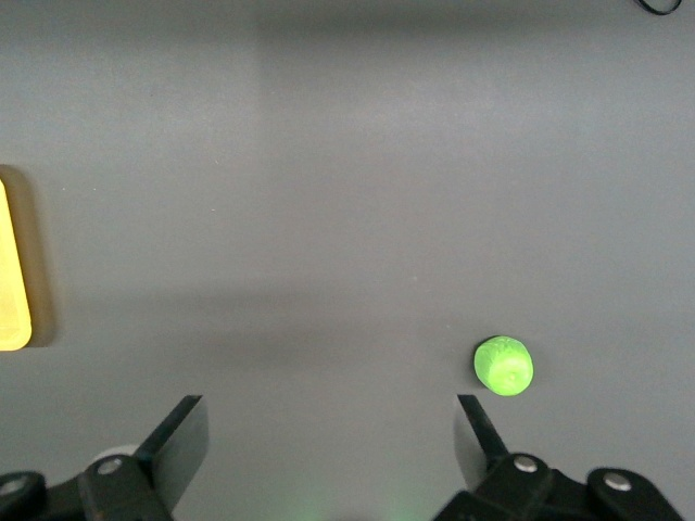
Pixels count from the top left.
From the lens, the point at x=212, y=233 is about 0.572 metres away.
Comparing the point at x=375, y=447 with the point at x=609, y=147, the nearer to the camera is the point at x=609, y=147.
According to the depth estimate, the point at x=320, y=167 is 0.550 metres from the camera.
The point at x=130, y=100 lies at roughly 0.535 metres from the camera.
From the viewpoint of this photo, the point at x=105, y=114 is 0.539 metres away.
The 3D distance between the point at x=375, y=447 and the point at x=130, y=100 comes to 0.597 metres.
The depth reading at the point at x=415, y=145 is 0.542 metres.
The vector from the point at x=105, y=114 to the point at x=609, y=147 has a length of 0.653 metres.
